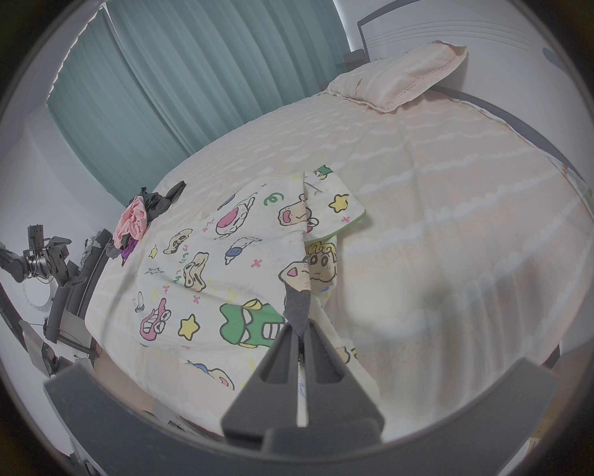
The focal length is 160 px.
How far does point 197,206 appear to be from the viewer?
1.136 feet

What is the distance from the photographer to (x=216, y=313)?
0.102 metres

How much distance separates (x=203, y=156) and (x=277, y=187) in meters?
0.933

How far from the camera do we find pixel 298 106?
0.702 m

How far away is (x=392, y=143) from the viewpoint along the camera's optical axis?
0.224 metres

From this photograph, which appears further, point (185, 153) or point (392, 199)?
point (185, 153)

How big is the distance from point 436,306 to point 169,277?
249 mm

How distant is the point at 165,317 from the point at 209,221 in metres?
0.117

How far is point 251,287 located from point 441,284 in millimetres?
148

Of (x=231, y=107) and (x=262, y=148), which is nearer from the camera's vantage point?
(x=262, y=148)

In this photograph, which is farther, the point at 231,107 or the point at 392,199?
the point at 231,107

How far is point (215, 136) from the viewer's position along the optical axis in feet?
4.214

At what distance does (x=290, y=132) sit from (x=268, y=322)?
0.499m

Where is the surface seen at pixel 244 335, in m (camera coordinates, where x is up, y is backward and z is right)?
(-0.062, -0.090, -0.033)

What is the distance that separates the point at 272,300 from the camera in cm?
9.4

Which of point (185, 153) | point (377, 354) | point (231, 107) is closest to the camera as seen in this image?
point (377, 354)

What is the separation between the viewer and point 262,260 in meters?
0.112

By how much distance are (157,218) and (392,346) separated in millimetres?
720

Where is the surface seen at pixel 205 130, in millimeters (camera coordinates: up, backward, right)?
(1030, -1215, -865)

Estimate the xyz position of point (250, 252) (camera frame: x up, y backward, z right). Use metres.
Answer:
(-0.011, -0.121, -0.036)

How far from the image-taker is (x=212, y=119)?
45.46 inches

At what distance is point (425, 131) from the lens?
0.216 meters

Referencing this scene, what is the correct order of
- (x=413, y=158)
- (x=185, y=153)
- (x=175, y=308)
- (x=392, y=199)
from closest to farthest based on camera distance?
(x=175, y=308) < (x=392, y=199) < (x=413, y=158) < (x=185, y=153)
